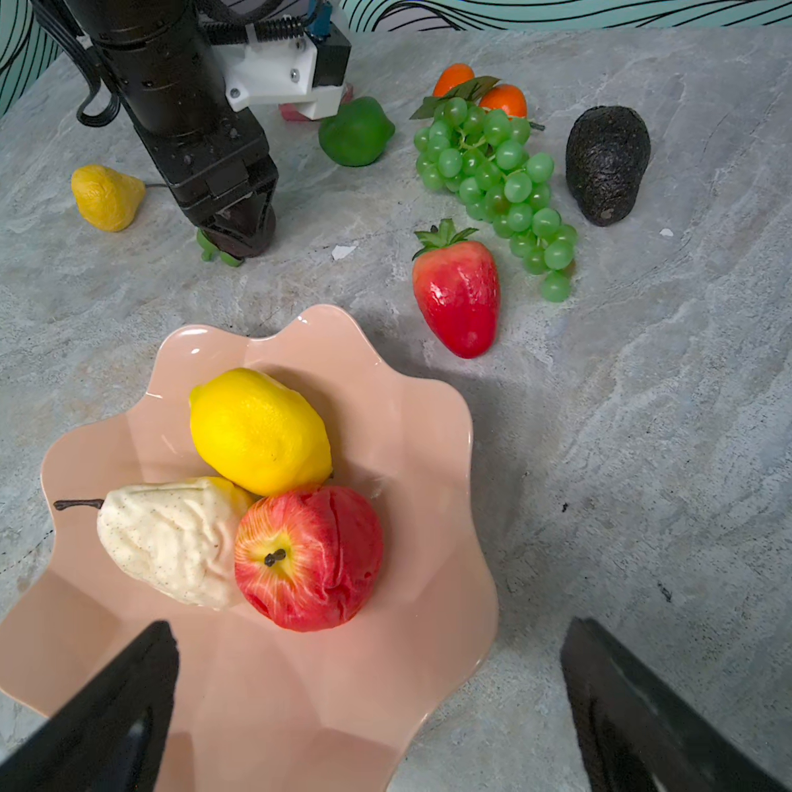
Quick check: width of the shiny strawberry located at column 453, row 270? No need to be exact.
About 0.05 metres across.
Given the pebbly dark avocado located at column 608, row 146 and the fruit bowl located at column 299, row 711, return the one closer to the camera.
The fruit bowl is the nearer one.
